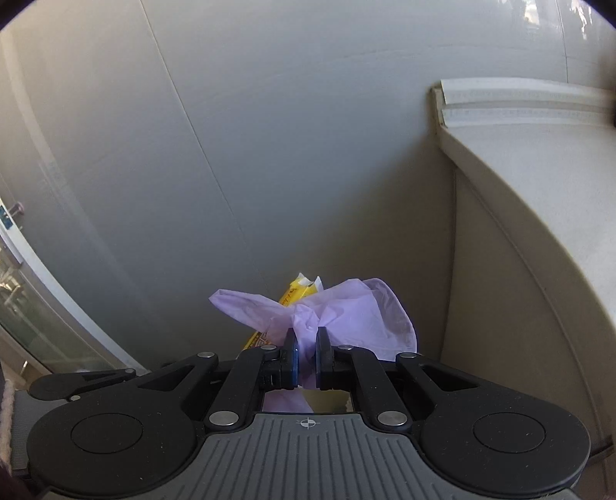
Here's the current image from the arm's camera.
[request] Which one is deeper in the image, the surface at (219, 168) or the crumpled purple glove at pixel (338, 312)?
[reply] surface at (219, 168)
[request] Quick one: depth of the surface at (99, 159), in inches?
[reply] 15.5
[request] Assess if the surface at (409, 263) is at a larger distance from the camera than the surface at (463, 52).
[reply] yes
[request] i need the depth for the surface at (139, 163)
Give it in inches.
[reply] 15.9
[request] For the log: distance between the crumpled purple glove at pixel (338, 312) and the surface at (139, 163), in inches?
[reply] 17.9
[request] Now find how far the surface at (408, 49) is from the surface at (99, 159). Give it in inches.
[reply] 20.8
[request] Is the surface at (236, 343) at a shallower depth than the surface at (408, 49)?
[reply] no
